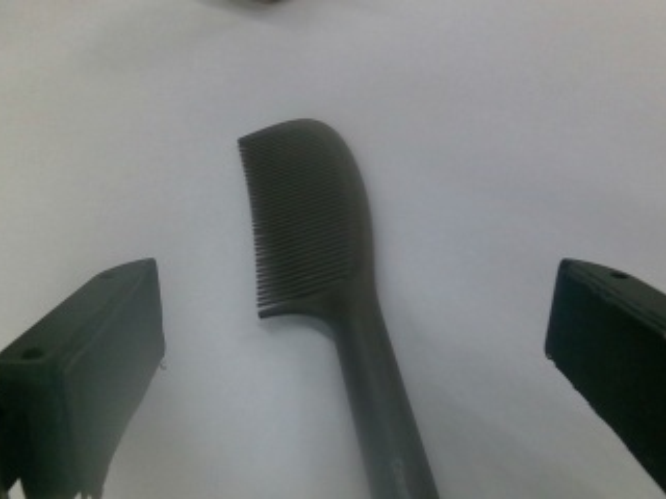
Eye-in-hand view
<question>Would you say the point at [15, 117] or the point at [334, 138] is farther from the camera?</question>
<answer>The point at [15, 117] is deeper.</answer>
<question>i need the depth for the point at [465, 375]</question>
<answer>Roughly 158 mm from the viewpoint.</answer>
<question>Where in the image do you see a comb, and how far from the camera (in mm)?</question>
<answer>[315, 219], 192 mm</answer>
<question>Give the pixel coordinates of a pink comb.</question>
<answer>I can't see the pink comb here.</answer>
